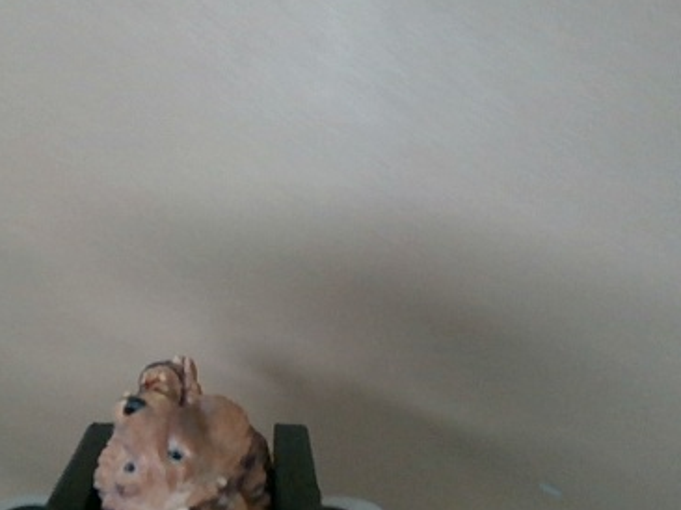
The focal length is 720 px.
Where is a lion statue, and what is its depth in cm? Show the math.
Location: (183, 475)
Opposite edges: (99, 495), (272, 495)
Apparent size = 272 - 99 = 173 px
Physical size ≈ 3.1 cm
Depth = focal length · physical size / apparent size = 720 · 3.1 / 173 = 12.9 cm
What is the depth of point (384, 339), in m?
0.250
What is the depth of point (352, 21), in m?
0.244
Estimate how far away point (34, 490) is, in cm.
28.0
